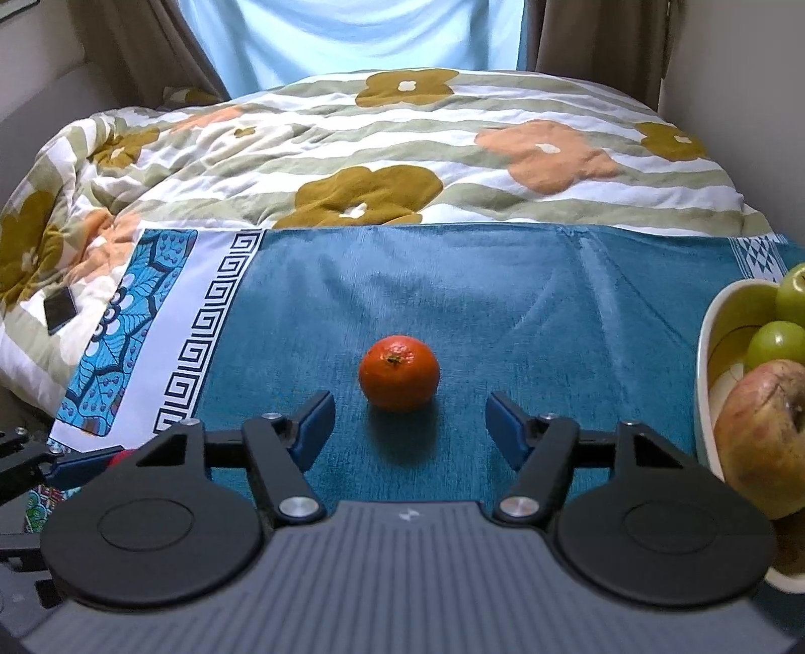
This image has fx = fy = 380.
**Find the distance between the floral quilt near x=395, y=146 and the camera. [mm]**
685 mm

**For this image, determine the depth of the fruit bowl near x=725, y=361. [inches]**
6.4 in

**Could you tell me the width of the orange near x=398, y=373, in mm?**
35 mm

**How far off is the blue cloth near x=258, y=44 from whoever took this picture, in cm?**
109.8 cm

